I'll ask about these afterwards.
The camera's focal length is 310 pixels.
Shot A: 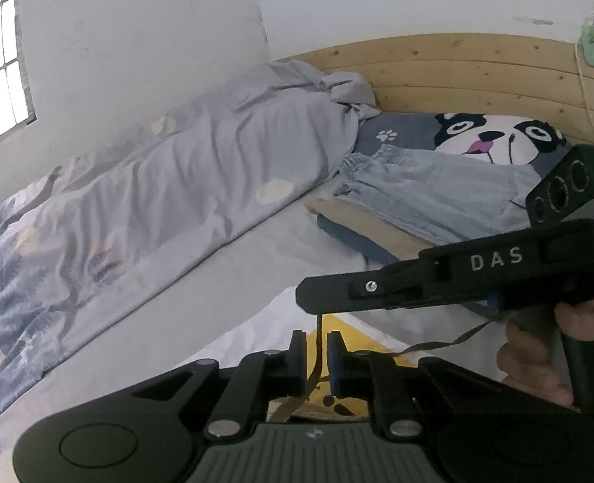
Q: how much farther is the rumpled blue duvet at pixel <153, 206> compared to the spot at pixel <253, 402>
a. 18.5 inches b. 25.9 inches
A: b. 25.9 inches
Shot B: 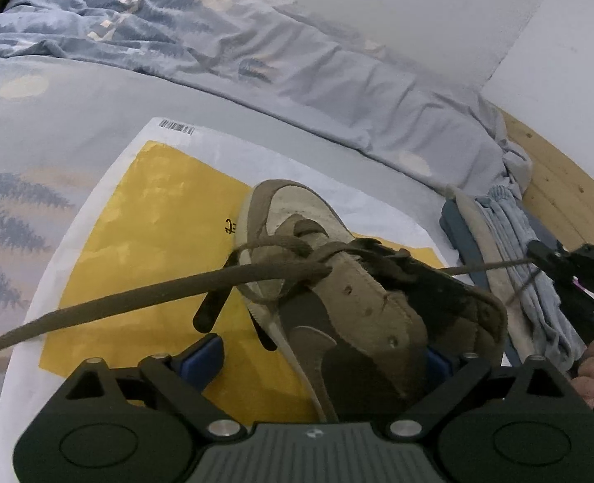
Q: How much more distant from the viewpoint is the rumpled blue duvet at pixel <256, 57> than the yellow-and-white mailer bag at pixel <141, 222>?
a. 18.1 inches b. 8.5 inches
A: a. 18.1 inches
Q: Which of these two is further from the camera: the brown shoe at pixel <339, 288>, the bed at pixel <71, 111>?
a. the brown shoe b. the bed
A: b. the bed
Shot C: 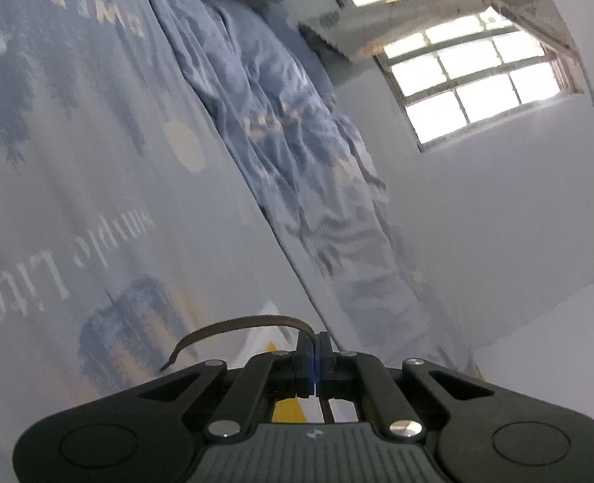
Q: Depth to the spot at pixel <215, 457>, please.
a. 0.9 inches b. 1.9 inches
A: b. 1.9 inches
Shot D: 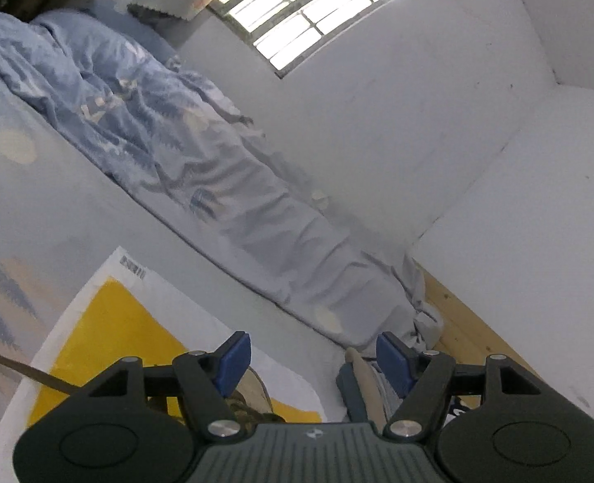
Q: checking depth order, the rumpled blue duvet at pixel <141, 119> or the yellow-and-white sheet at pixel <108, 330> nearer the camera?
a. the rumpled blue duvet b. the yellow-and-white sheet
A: b. the yellow-and-white sheet
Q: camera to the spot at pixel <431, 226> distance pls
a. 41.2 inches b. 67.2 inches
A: b. 67.2 inches
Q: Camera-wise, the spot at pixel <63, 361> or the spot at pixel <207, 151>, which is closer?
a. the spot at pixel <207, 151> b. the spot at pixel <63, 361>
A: b. the spot at pixel <63, 361>
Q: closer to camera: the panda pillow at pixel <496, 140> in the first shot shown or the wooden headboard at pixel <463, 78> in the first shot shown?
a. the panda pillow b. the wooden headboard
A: a. the panda pillow
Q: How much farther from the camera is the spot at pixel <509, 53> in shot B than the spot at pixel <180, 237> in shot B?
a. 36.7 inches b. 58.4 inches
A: a. 36.7 inches
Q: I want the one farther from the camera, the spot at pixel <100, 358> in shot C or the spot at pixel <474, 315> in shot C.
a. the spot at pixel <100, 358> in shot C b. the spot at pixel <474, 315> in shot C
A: b. the spot at pixel <474, 315> in shot C
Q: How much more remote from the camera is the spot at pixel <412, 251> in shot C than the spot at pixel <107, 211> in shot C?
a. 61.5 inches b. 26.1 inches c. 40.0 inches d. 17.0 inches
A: c. 40.0 inches
